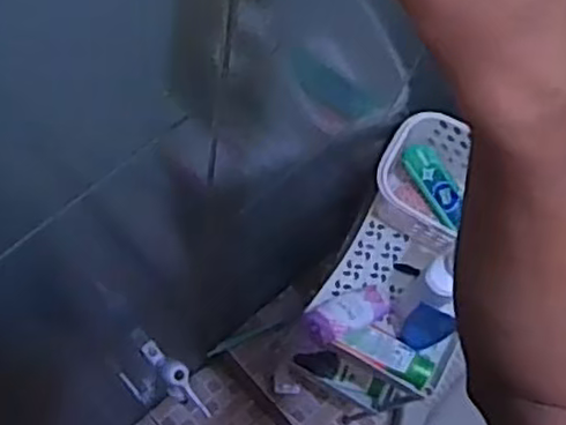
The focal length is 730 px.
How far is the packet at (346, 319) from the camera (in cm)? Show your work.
Edges: (308, 330), (388, 293)
Physical span ≈ 12.2 cm
Span in pixels = sqrt((388 - 308)^2 + (330 - 293)^2) = 88 px
Depth = focal length * physical span / span in pixels = 730 * 12.2 / 88 = 101.2 cm
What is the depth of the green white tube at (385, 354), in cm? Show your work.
Edges: (346, 332), (430, 378)
Physical span ≈ 13.4 cm
Span in pixels = sqrt((430 - 346)^2 + (378 - 332)^2) = 96 px
Depth = focal length * physical span / span in pixels = 730 * 13.4 / 96 = 101.9 cm
